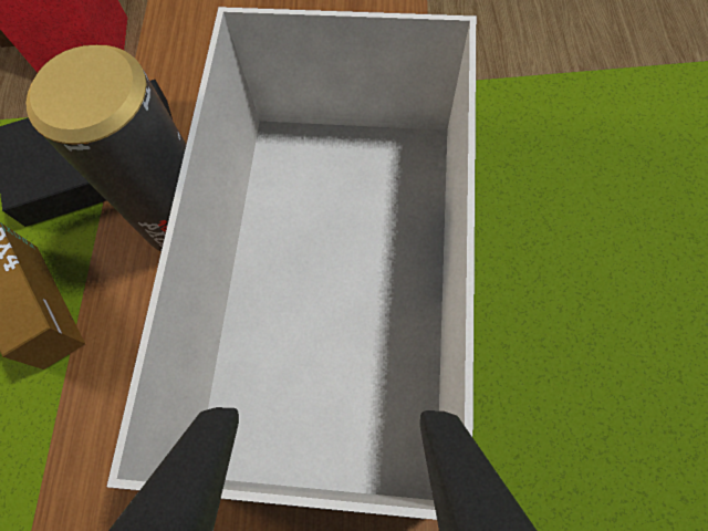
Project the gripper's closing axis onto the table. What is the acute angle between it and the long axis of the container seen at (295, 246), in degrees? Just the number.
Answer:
86
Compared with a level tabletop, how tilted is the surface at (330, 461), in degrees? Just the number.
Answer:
0
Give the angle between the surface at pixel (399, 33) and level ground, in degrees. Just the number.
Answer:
90
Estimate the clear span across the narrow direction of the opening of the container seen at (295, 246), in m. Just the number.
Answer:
0.132
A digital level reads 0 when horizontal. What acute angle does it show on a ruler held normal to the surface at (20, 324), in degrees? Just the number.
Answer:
90
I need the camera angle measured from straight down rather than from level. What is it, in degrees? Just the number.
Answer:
21
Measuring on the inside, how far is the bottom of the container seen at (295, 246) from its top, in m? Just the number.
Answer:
0.097
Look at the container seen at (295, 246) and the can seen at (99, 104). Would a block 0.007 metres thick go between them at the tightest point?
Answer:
Yep
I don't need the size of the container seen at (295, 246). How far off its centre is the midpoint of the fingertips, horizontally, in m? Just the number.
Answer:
0.103
